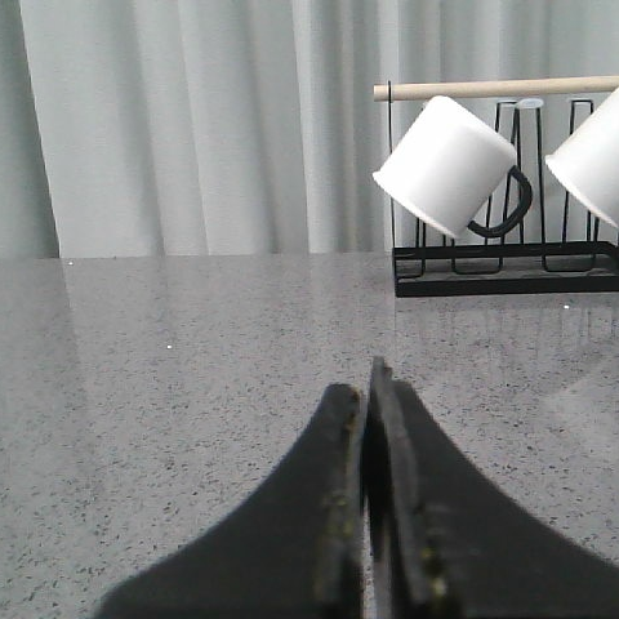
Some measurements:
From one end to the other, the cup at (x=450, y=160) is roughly 12.3 centimeters.
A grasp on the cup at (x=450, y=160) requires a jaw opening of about 8.7 centimeters.
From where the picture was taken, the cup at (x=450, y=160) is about 49.2 centimeters away.
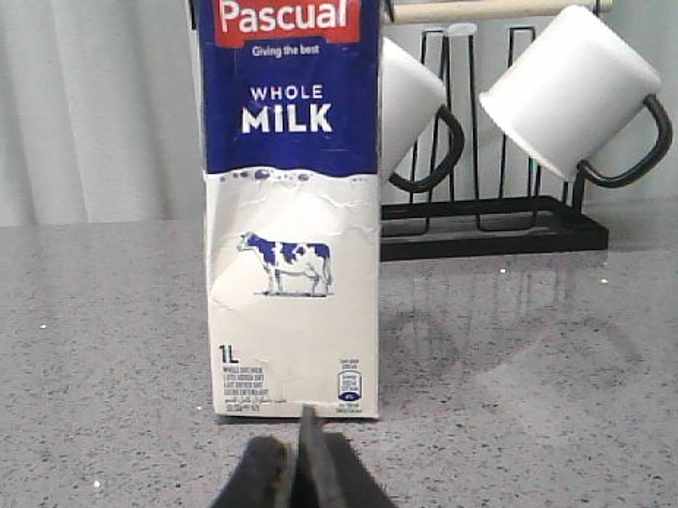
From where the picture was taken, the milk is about 27.0 centimeters away.
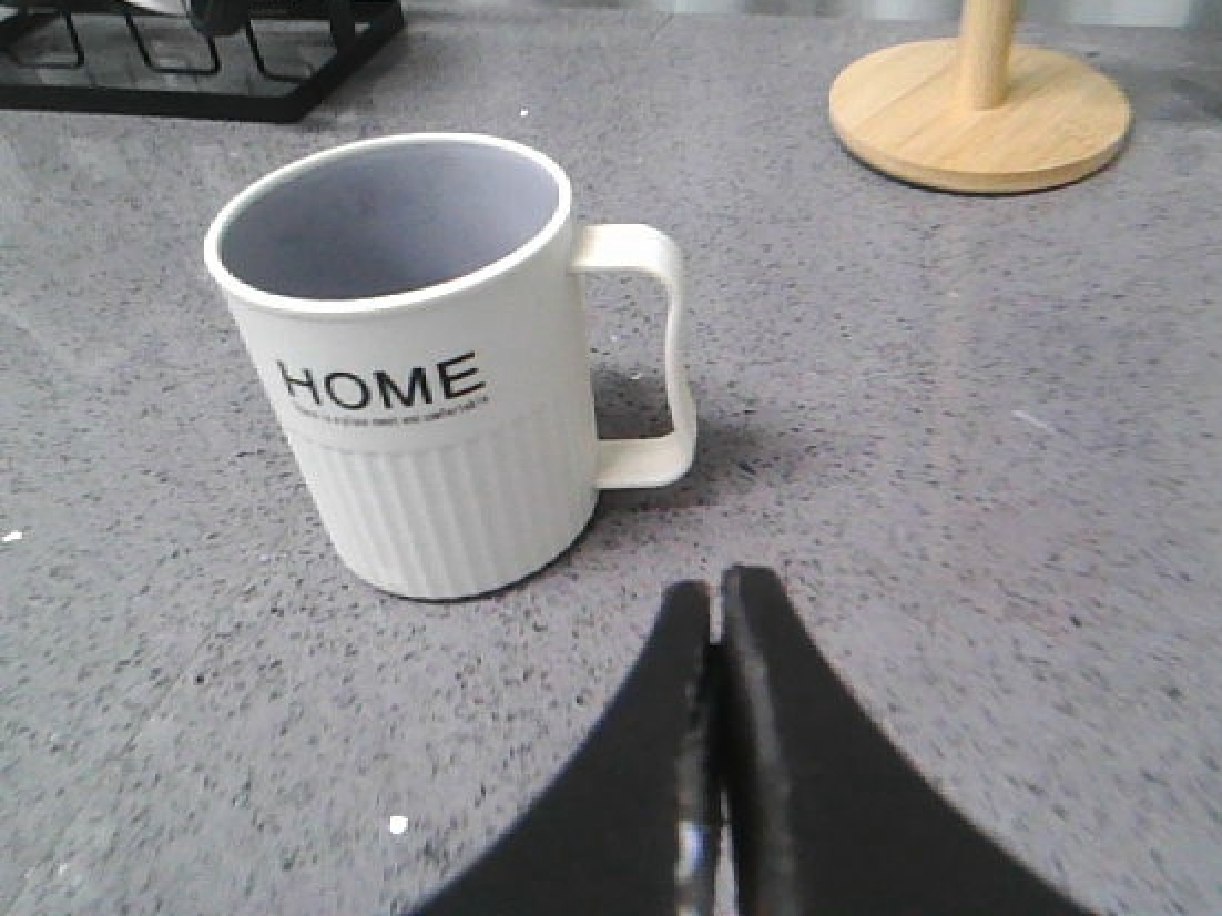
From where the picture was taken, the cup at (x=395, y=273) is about 29.9 centimeters away.
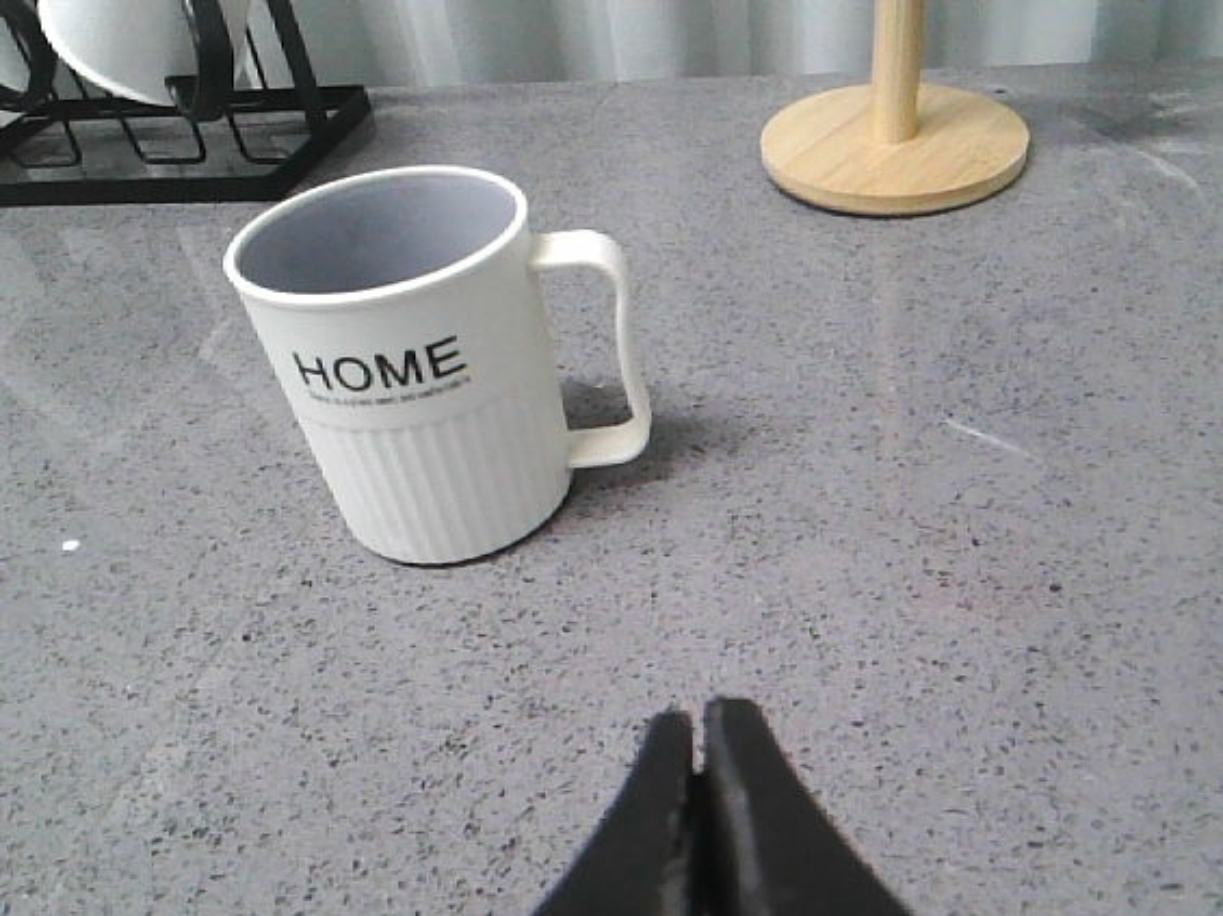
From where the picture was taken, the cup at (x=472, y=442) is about 30.4 centimeters away.
